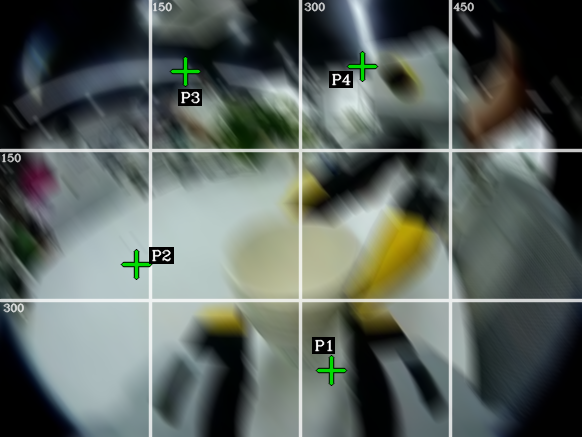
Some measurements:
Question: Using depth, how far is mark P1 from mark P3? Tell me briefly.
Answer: About 486.8 cm, straight-line.

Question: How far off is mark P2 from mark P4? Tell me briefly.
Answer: roughly 596.7 cm

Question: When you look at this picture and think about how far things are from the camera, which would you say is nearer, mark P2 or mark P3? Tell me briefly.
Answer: Mark P2.

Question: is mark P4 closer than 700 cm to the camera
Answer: Yes.

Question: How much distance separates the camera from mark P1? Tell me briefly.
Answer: 13.1 cm from the camera.

